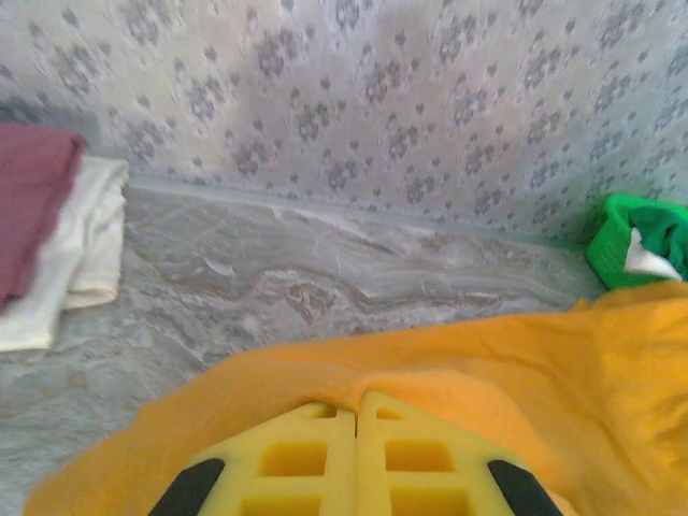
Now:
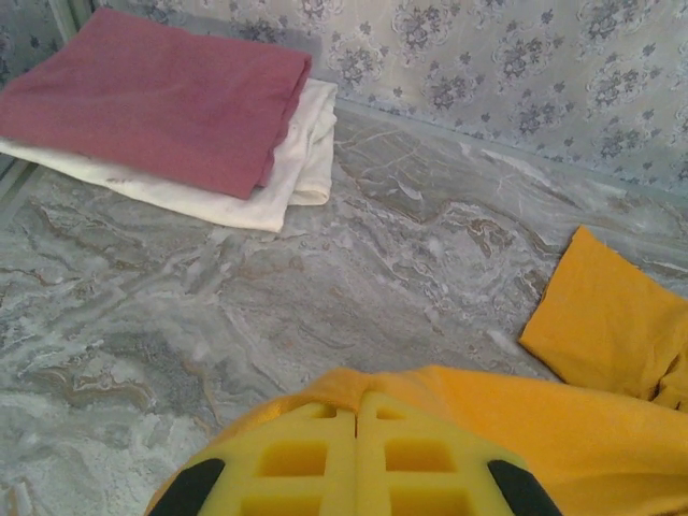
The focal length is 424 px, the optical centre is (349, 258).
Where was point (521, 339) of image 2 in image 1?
hidden
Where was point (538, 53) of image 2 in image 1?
[326, 116]
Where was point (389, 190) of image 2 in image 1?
[195, 270]
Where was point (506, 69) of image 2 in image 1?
[301, 132]
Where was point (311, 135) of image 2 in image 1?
[90, 223]
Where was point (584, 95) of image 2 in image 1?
[378, 150]
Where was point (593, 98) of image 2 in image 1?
[387, 152]
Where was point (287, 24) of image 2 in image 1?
[49, 101]
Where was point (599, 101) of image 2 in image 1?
[393, 154]
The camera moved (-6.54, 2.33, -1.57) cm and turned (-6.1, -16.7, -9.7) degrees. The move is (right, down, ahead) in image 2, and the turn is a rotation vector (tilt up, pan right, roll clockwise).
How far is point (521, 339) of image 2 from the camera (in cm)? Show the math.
Match in image 1: hidden, so can't triangulate
Depth by eye ≈ 38.3 cm
